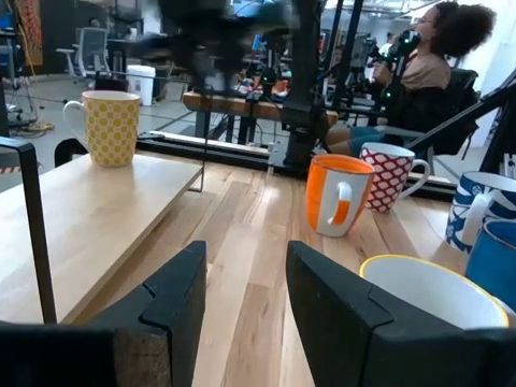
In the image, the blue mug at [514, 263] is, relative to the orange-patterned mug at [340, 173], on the right.
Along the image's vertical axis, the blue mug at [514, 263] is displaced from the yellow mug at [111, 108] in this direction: down.
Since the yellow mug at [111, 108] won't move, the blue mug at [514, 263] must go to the left in the image to meet it.
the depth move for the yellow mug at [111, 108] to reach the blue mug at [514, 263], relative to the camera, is closer
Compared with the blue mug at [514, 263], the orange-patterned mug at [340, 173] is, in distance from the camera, farther.
